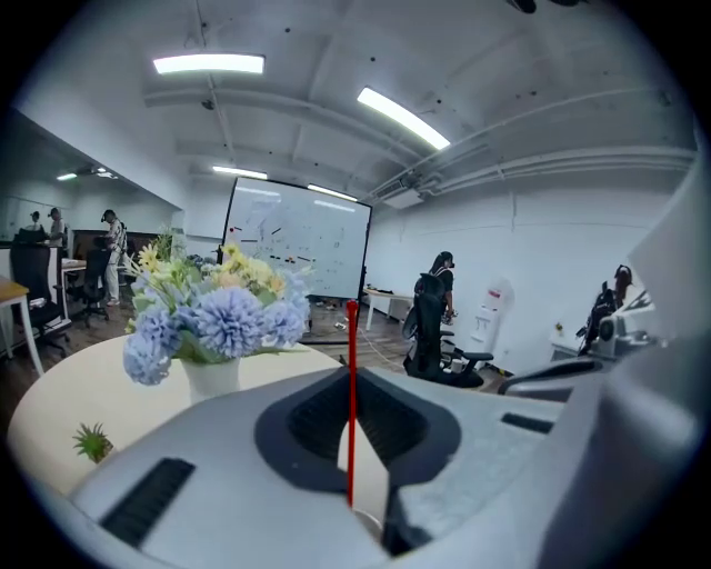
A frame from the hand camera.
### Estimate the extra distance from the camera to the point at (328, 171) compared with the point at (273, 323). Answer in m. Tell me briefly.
Looks like 3.44 m.

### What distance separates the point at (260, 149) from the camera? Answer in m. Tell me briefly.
About 2.74 m.

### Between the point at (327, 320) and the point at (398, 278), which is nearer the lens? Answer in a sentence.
Pretty sure it's the point at (327, 320).

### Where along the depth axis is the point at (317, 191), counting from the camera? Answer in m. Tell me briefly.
Estimated at 1.27 m.

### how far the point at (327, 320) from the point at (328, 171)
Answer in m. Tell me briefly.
About 3.47 m.

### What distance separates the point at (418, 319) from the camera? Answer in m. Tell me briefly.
Approximately 1.33 m.

